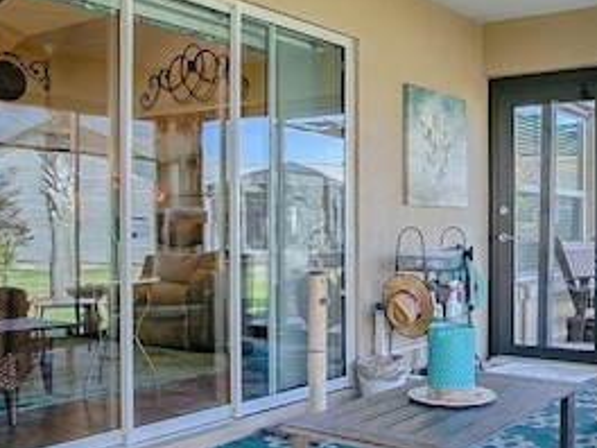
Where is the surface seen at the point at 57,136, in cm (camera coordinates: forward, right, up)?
(456, -134, 49)

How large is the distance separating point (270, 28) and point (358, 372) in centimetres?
217

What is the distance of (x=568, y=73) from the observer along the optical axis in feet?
18.9

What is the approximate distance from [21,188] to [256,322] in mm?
1432

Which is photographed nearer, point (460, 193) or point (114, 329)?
point (114, 329)

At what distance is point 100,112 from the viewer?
4.16 m

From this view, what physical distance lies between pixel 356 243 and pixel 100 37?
1.97m

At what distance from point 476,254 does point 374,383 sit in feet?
6.18

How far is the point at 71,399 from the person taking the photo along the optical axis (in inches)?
159

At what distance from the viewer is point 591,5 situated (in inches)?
216

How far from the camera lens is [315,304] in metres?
4.07

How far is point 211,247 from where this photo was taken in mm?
4315

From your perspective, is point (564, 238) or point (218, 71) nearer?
point (218, 71)

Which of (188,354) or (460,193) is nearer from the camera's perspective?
(188,354)

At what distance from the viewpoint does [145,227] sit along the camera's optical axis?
4001 mm

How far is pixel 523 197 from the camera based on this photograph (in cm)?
601

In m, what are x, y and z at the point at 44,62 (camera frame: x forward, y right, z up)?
(4.76, -1.47, 0.95)

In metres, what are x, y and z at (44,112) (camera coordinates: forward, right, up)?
(4.80, -1.49, 0.66)

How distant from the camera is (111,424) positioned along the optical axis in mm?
3742

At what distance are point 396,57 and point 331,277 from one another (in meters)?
1.64

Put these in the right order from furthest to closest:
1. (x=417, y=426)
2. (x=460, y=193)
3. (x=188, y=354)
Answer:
(x=460, y=193)
(x=188, y=354)
(x=417, y=426)

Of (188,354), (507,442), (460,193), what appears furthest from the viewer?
(460,193)

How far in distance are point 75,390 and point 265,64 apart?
2.07m
